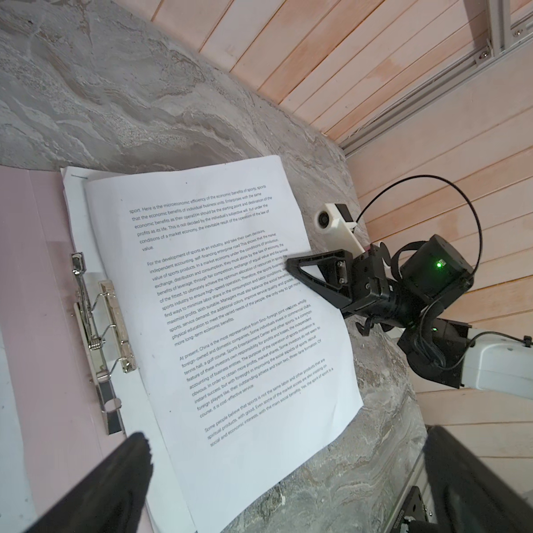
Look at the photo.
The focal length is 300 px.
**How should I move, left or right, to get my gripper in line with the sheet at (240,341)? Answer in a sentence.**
Compared with the jaws, the sheet at (240,341) is off to the left.

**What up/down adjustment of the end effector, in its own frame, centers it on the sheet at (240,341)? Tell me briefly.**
Go 10.0 cm down.

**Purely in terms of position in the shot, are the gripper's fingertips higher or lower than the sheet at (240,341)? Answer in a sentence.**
In the shot, the gripper's fingertips appear lower than the sheet at (240,341).

